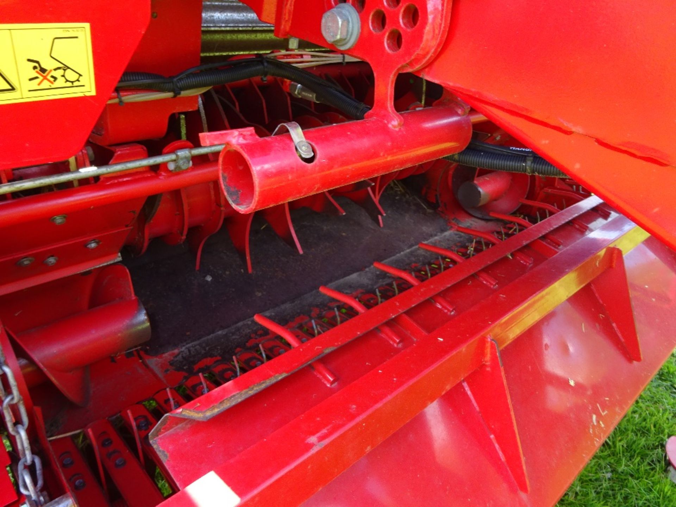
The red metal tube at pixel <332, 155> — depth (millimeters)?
912 mm.
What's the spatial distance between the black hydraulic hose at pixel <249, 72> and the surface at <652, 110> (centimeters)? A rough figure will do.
83 cm.
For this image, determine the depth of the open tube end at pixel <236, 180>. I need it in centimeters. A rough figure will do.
90 cm.
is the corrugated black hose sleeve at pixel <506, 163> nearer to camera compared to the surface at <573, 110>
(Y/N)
N.
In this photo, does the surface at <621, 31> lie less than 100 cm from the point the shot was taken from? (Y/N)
Y.
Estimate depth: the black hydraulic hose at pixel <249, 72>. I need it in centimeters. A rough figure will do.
135 cm.
